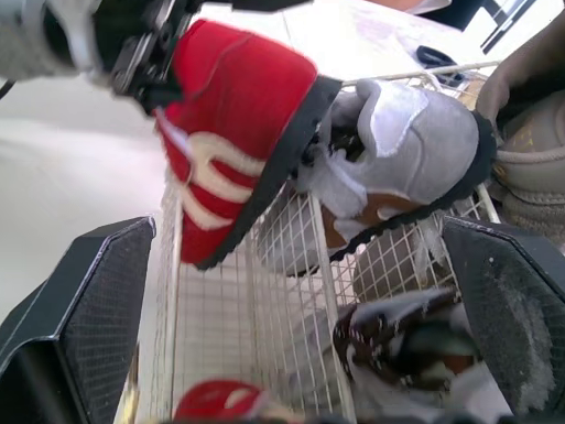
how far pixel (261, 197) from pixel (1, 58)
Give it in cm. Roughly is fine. My estimate is 17 centimetres.
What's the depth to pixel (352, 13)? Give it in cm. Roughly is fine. About 66 centimetres from the camera.
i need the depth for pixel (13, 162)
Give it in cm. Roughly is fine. That's 31 centimetres.
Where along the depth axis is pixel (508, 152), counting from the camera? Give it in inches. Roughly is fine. That's 8 inches.
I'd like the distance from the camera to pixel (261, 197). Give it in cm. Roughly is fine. It's 20 centimetres away.
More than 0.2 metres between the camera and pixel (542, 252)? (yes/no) No.
